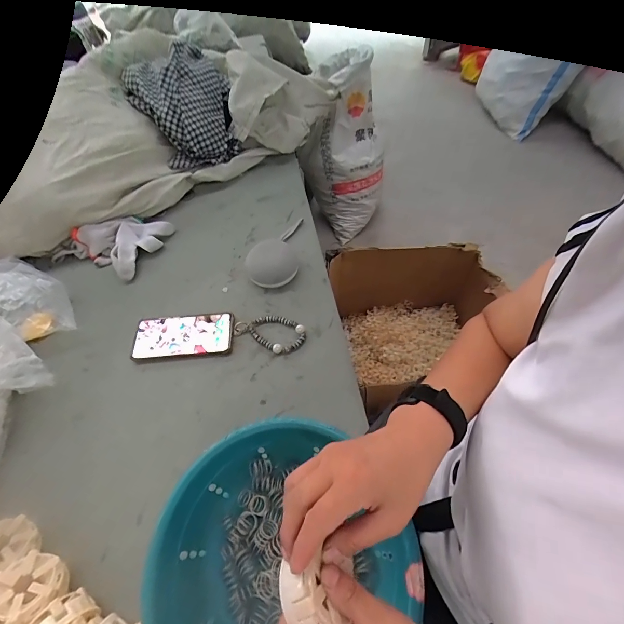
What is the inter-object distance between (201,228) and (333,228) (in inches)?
37.54

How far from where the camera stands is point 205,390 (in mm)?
517

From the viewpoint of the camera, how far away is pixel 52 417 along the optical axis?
501 mm

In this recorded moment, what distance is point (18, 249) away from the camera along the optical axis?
64.5 centimetres

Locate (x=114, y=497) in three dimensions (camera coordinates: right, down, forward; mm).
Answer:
(-268, 252, 449)

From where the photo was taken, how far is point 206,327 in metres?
0.57

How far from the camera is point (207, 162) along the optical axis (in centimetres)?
75.1

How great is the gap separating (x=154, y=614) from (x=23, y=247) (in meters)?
0.67

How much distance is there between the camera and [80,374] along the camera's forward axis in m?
0.54

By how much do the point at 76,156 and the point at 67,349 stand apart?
15.11 inches

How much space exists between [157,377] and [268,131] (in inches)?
23.78

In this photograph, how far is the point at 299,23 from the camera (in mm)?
1756

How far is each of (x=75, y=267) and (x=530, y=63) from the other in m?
1.74

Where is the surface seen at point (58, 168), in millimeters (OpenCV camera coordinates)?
(-490, -278, 639)

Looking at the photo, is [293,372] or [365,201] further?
[365,201]

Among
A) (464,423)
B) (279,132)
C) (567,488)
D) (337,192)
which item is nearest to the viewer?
(567,488)

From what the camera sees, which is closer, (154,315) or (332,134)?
(154,315)

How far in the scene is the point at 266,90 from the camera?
2.410 ft

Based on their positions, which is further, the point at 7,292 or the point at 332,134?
the point at 332,134

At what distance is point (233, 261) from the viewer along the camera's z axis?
2.205 feet

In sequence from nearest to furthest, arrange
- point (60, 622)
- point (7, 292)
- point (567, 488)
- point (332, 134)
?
point (567, 488)
point (60, 622)
point (7, 292)
point (332, 134)

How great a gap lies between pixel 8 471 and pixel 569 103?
2093 mm

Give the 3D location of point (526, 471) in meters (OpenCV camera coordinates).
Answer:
(0.154, 0.114, 0.237)
